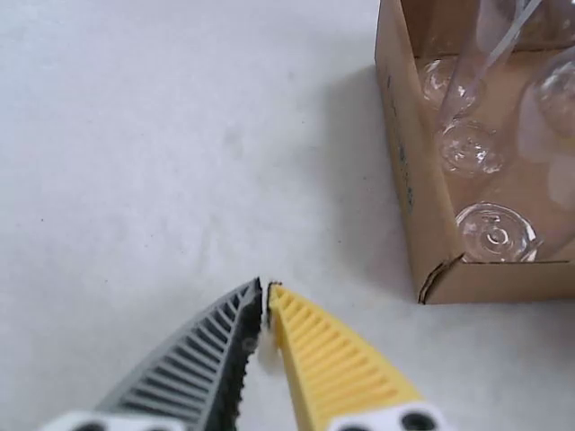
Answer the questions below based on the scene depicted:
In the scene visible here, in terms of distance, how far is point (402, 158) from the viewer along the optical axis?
18.2cm

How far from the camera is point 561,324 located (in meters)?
0.160

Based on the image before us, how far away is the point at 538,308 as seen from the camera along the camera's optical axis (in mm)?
164

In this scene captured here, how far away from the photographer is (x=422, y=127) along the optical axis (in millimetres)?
155

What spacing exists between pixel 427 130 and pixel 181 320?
12.7 cm

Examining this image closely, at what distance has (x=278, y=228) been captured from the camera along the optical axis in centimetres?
19.0

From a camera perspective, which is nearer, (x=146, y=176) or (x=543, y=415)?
(x=543, y=415)

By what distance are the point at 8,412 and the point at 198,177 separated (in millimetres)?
129

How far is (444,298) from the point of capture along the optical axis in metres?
0.162

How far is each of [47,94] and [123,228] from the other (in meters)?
0.116

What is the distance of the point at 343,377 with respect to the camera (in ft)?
0.308

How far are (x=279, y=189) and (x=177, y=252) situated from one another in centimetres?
5.8

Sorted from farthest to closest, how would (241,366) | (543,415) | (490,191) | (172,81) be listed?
(172,81) > (490,191) > (543,415) > (241,366)

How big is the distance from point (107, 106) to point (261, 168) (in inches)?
4.15

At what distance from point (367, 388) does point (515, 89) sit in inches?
7.64

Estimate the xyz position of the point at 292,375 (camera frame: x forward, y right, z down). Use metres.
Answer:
(0.102, 0.001, 0.040)

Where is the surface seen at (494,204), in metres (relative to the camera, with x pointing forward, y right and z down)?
(0.191, 0.097, -0.006)

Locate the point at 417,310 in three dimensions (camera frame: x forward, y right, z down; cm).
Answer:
(16.8, 5.3, 3.8)

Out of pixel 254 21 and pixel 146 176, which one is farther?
pixel 254 21

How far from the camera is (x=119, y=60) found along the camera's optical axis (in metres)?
0.257

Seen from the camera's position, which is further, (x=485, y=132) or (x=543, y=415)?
(x=485, y=132)

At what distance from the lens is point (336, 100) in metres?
0.224

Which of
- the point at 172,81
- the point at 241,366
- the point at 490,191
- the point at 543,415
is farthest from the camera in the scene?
the point at 172,81
